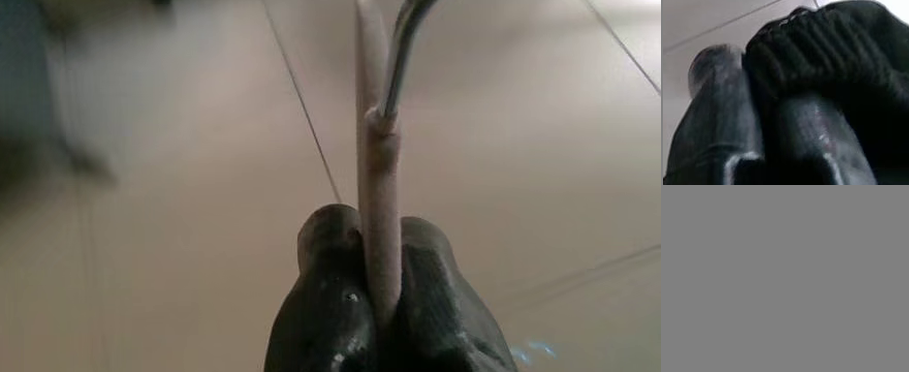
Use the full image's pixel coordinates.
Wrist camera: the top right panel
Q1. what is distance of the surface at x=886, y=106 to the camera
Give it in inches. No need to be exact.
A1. Roughly 3 inches.

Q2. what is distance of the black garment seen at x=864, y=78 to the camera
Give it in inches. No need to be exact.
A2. Roughly 3 inches.

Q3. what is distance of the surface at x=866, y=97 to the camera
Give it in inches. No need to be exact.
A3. Roughly 3 inches.

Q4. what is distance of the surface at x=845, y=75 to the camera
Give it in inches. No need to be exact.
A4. Roughly 3 inches.

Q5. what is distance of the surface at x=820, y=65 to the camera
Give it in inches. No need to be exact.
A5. Roughly 3 inches.

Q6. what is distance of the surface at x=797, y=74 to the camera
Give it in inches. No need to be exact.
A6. Roughly 3 inches.

